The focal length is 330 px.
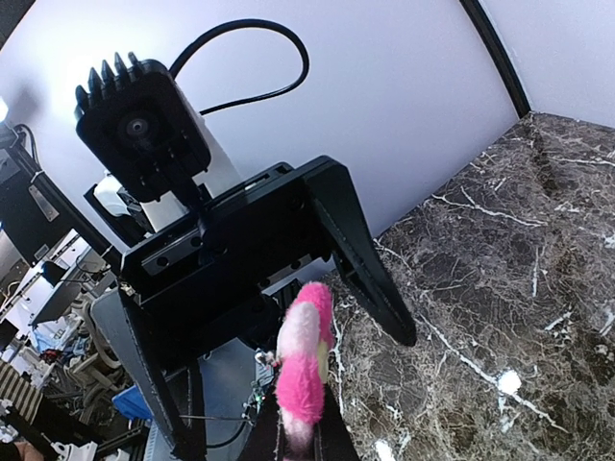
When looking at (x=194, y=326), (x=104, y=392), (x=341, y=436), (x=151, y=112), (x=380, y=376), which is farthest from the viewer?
(x=104, y=392)

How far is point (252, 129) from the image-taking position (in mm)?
628

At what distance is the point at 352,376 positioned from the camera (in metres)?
0.464

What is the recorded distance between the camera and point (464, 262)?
1.578 feet

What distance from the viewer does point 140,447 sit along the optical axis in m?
0.633

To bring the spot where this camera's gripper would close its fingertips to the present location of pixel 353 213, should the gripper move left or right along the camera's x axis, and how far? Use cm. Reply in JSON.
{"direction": "right", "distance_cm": 2.1}

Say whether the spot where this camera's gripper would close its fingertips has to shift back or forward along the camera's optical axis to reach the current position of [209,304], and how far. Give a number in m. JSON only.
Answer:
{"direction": "forward", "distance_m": 0.070}

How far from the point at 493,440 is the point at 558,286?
0.210 metres

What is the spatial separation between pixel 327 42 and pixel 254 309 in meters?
0.581

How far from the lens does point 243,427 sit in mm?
508

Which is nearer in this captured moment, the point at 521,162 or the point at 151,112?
the point at 151,112

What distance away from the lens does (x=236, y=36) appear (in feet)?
1.796

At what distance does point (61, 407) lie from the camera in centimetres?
238.9

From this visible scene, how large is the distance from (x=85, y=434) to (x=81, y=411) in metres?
0.287

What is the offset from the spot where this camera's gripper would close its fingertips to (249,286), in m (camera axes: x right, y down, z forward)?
(-0.026, -0.023, 0.076)

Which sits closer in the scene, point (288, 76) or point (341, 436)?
point (341, 436)

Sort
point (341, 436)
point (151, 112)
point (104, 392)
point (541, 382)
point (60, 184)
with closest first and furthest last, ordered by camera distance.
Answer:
point (341, 436), point (151, 112), point (541, 382), point (60, 184), point (104, 392)

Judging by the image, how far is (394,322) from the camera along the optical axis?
0.107 m

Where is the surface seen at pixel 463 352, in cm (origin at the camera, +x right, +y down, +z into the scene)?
(21.3, 15.7, 36.9)

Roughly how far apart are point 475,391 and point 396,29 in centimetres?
66.0

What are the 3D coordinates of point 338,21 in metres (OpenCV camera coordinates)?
(0.080, -0.415, 0.559)

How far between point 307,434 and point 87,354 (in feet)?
8.737

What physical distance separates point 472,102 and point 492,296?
482 mm

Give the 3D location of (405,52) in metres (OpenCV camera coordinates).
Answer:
(0.223, -0.375, 0.597)

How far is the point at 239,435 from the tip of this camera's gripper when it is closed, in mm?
517

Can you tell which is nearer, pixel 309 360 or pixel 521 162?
pixel 309 360

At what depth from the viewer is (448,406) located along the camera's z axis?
1.074 ft
